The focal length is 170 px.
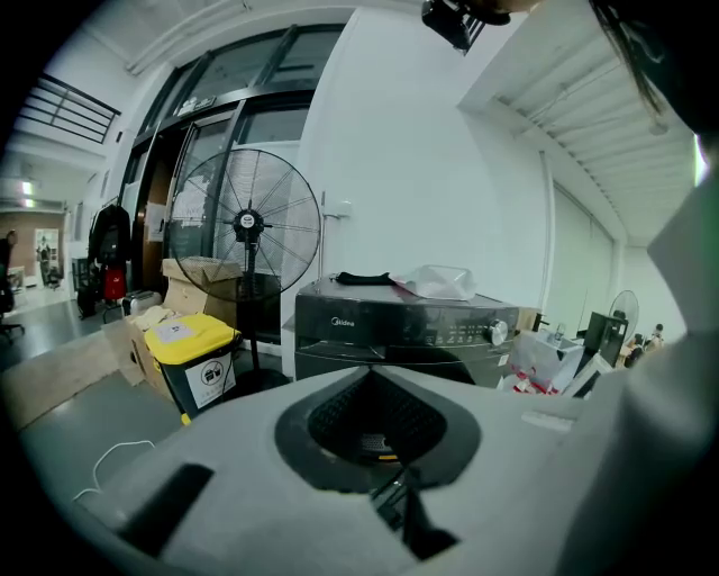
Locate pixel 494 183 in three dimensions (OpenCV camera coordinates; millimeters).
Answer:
(1056, -812, 1049)

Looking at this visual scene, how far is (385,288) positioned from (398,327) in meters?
0.185

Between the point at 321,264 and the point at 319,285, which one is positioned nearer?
the point at 319,285

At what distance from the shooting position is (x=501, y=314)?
1.190 feet

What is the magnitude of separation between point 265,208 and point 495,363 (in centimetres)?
117.2

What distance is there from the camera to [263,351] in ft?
4.612

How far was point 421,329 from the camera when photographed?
343mm

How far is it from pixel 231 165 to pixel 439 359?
1875mm

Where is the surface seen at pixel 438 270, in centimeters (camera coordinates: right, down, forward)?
(18.7, -3.4, 40.3)

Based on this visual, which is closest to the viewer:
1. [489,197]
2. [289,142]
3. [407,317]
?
[407,317]

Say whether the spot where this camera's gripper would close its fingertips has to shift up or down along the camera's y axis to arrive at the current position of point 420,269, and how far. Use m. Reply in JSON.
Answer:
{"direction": "up", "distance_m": 0.091}

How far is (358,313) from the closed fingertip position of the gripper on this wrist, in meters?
0.230

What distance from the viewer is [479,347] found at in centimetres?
36.1

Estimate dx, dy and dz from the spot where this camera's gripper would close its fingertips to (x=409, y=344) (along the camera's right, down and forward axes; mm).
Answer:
(89, 76, 235)

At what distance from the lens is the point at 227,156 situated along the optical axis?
1.140 meters

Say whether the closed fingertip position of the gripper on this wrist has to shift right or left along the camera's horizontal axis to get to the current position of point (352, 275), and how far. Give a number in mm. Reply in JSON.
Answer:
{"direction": "left", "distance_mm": 49}

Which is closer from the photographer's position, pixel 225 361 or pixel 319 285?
pixel 319 285

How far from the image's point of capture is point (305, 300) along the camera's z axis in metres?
0.339

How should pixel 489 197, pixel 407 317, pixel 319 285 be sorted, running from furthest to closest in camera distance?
pixel 489 197
pixel 319 285
pixel 407 317

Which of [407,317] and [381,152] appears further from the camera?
[381,152]

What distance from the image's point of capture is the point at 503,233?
111.3cm

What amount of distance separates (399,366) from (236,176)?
46.04 inches

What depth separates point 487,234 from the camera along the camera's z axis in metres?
1.104

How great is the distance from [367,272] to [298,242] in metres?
0.465

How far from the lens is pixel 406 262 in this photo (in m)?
1.093

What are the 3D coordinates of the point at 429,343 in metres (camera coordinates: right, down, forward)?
(0.144, 0.130, 0.346)

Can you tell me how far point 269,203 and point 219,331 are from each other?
0.694m
